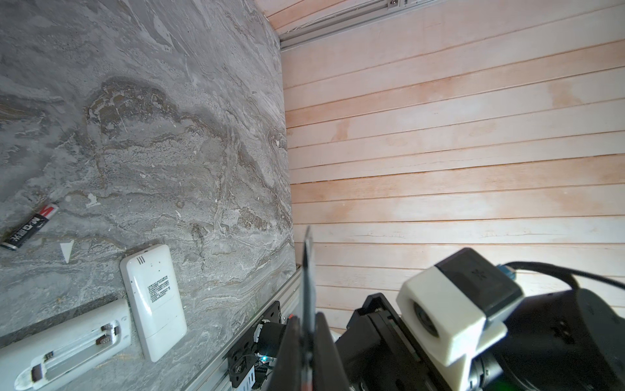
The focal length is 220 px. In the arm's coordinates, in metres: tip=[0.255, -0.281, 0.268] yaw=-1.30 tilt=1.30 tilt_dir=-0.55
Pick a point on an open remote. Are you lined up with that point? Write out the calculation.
Open remote: pixel (51, 338)
Where the gripper would land if lowered vertically: (15, 298)
Offset right in the picture ~ 0.022 m
Offset up in the picture ~ -0.033 m
Picture right, in the arm's axes = (cos(yaw), sin(yaw)) = (cos(-1.30), sin(-1.30)) = (0.267, -0.964)
Picture up, in the arm's axes = (-sin(yaw), cos(yaw)) = (0.964, 0.267)
Move = offset right * picture right + offset up * picture up = 0.022 * (0.267, -0.964) + (-0.033) * (0.964, 0.267) = (-0.026, -0.030) m
Target = tip + move = (0.255, -0.281) + (-0.026, -0.030) = (0.229, -0.311) m
Length of the move = sqrt((-0.026)**2 + (-0.030)**2) = 0.040 m
Lined up (within 0.02 m)? 0.040 >= 0.02, so no
